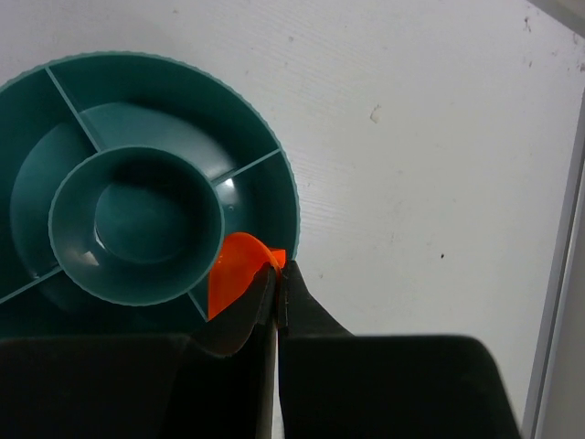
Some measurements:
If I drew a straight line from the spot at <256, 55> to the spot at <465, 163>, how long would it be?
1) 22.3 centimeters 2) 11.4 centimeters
1
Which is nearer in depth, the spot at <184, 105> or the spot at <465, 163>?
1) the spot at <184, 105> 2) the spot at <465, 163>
1
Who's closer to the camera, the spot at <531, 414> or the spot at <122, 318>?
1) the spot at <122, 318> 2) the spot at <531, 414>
1
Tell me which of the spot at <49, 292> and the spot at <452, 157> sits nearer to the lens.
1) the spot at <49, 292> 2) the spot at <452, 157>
1
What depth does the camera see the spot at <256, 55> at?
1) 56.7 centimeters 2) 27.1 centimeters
2
